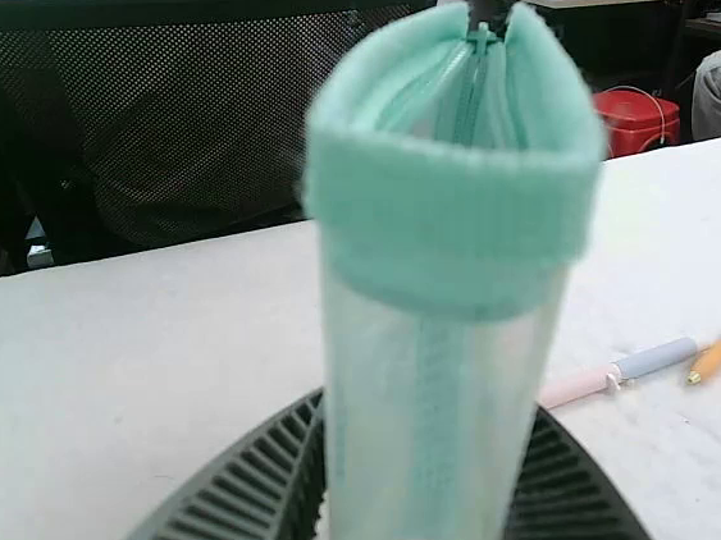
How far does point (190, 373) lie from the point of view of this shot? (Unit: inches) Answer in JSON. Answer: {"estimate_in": 13.7}
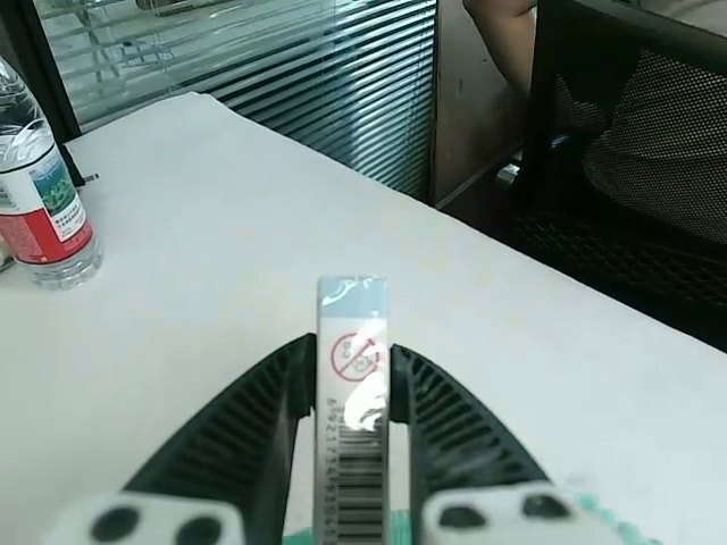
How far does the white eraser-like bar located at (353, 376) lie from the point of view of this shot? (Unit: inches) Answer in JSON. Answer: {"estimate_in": 5.0}
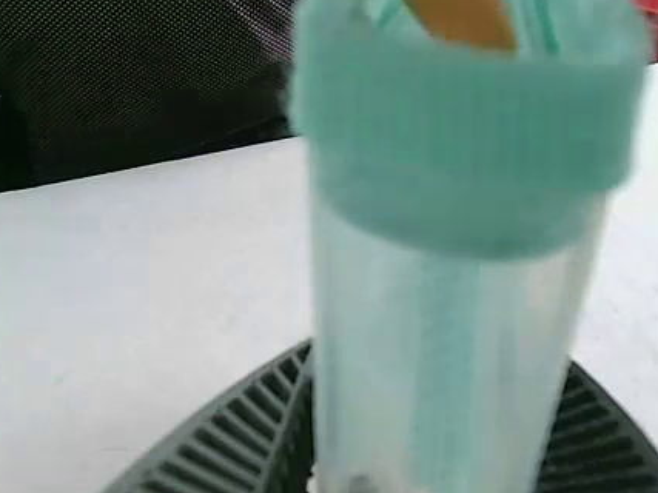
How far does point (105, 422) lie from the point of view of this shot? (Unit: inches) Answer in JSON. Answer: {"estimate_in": 12.0}
